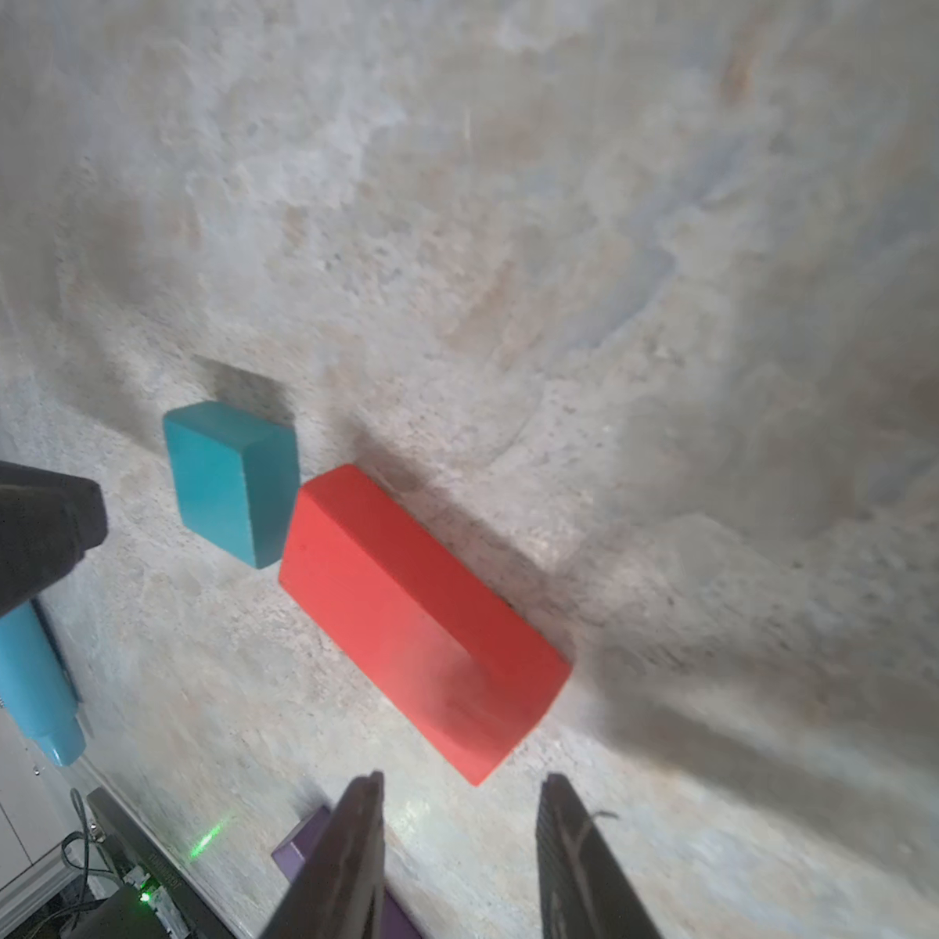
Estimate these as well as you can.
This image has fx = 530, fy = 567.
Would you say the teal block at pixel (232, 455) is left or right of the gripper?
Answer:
left
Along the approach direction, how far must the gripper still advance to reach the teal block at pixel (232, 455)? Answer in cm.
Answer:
4.1 cm
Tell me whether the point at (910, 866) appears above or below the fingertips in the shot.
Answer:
below
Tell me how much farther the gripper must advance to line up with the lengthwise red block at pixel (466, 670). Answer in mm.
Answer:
10 mm
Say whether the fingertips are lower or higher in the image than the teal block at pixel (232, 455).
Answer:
lower
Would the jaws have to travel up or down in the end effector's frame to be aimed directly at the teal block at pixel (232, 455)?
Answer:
up
